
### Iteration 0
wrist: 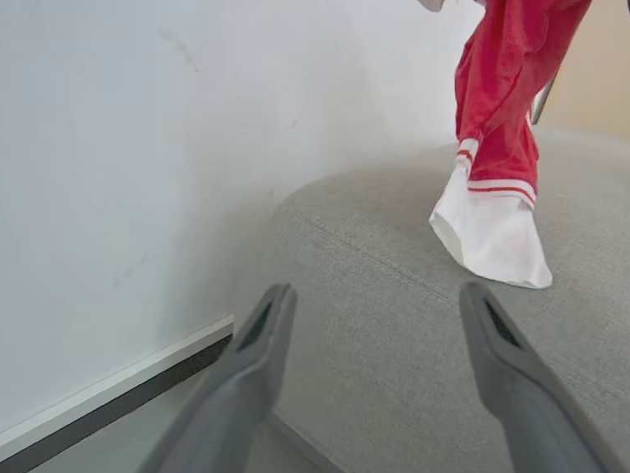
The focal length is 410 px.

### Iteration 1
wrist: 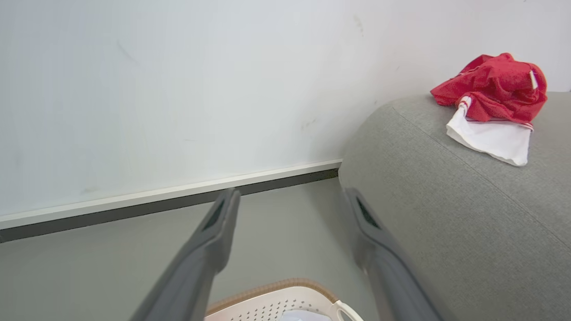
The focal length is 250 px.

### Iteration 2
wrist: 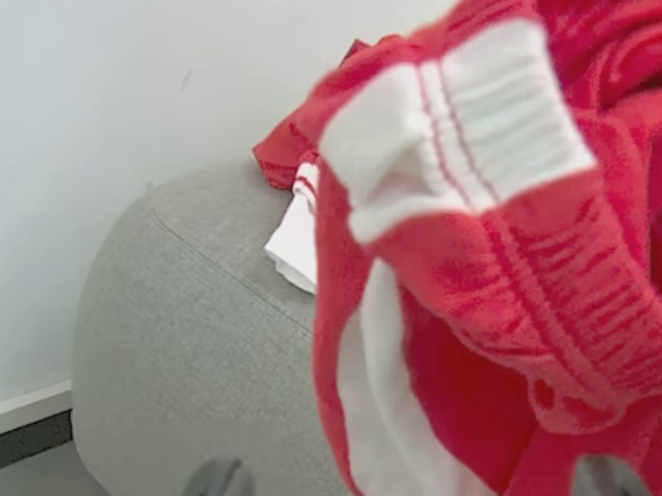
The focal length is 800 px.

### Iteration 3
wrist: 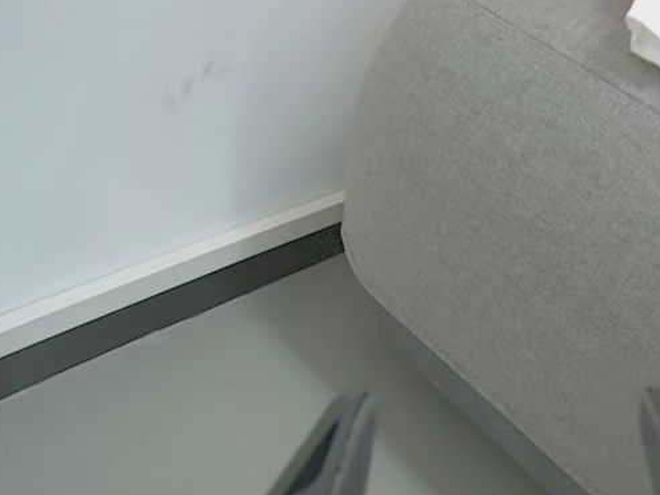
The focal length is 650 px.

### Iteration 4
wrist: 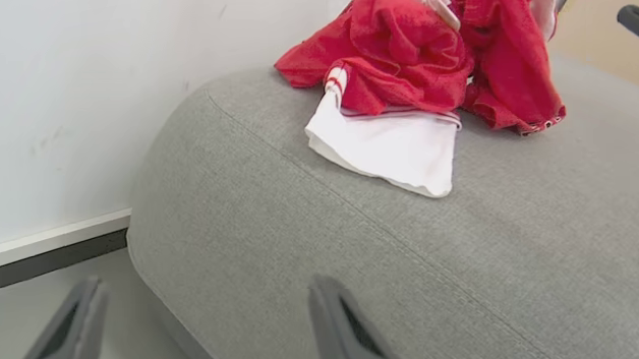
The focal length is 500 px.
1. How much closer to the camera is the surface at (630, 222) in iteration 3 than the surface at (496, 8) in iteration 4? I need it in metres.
0.173 metres
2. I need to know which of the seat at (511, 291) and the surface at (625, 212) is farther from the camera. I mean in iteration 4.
The surface at (625, 212)
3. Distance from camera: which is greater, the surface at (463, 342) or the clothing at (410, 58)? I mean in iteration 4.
The clothing at (410, 58)
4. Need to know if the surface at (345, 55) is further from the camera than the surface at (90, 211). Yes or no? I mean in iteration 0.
Yes
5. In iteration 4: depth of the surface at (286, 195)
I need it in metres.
Approx. 0.418 metres
